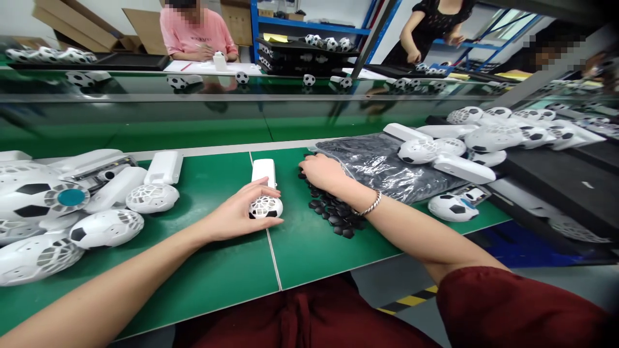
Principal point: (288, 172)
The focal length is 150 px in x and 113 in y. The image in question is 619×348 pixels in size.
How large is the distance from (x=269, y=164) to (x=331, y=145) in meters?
0.168

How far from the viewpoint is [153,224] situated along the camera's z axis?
9.77 inches

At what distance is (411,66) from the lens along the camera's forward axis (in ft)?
4.690

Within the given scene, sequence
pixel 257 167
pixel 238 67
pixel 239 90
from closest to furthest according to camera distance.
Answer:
pixel 257 167, pixel 239 90, pixel 238 67

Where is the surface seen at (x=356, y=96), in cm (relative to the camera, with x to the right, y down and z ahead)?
(129.2, -190.2, 286.0)

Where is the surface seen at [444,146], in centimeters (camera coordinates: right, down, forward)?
(31.7, -6.7, 30.6)

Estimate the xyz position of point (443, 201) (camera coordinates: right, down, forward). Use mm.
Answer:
(289, 73, 281)

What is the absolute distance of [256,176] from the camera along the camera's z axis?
0.299 metres

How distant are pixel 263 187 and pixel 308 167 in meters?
0.098

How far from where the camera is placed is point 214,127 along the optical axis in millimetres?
1335

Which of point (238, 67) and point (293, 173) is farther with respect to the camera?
point (238, 67)

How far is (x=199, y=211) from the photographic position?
0.274m

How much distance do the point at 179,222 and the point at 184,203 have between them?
0.043 m

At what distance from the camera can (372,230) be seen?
0.275m

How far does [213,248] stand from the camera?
232 mm

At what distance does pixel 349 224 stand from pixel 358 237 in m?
0.031

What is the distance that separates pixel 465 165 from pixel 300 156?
0.325 meters

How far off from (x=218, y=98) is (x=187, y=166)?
1.275m

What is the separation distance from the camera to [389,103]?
1879 millimetres

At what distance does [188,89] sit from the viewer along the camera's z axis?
2.218ft

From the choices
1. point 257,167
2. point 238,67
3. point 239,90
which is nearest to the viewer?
point 257,167
